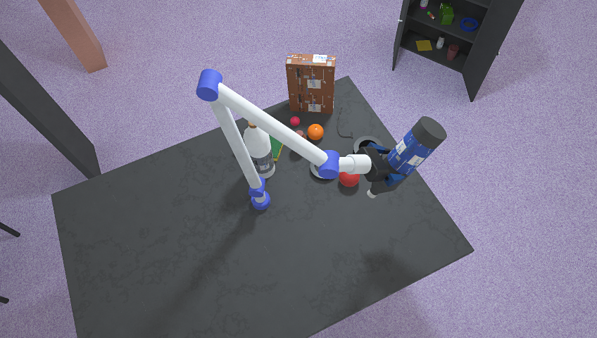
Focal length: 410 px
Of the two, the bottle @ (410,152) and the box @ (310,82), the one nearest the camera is the bottle.
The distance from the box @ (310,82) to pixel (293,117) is 0.17 m.
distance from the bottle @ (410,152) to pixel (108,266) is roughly 1.10 m
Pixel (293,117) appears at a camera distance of 1.69 m.
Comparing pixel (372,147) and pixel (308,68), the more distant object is pixel (308,68).
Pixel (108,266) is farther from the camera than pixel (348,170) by 0.36 m.
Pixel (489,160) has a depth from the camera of 2.49 m.
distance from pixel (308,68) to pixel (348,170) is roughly 0.57 m
